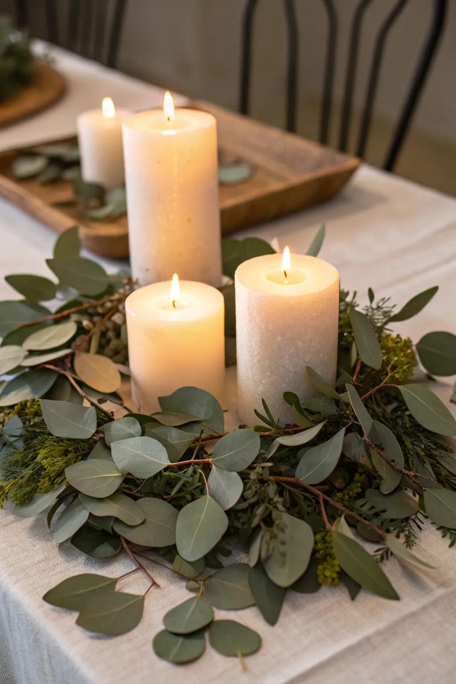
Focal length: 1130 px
Determine whether the white pillar candle at (172, 196) is narrower than 40 mm. True or false?

false

How big is the white pillar candle at (172, 196) along its longest side? Reply in plain English.

Estimated 164 mm.

What would the eucalyptus leaf at (79, 590) measure tip to tip? Reply in plain English.

It's 50 mm long.

The green berry cluster at (326, 560) or the white pillar candle at (172, 196), farther from camera? Reply in plain English.

Looks like the white pillar candle.

